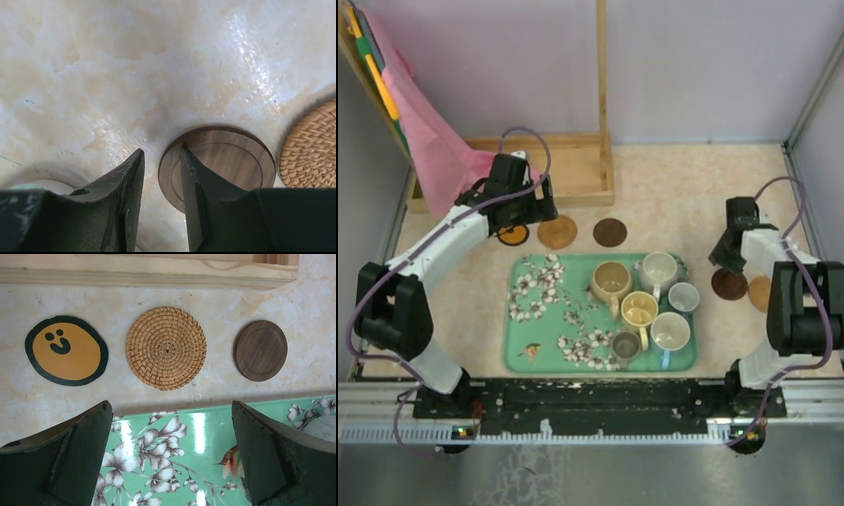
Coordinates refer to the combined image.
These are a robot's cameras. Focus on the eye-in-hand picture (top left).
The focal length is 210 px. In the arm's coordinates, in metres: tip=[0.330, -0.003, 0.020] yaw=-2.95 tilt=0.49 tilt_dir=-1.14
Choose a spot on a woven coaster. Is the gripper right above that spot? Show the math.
Woven coaster: pixel (311, 147)
Going straight down, the gripper lands at: (164, 150)
Error right in the image ≈ 0.101 m
Error up in the image ≈ 0.012 m
Image right, in the arm's axes = (cos(yaw), sin(yaw)) = (cos(-2.95), sin(-2.95)) = (-0.982, -0.190)
Image up, in the arm's axes = (-sin(yaw), cos(yaw)) = (0.190, -0.982)
Move = error right × image right + error up × image up = 0.101 × (-0.982, -0.190) + 0.012 × (0.190, -0.982) = (-0.097, -0.031) m
Target = tip + move = (0.330, -0.003) + (-0.097, -0.031) = (0.233, -0.034) m
Distance to move = √((-0.097)² + (-0.031)²) = 0.102 m
Lined up (within 0.02 m)? 0.102 ≥ 0.02, so no
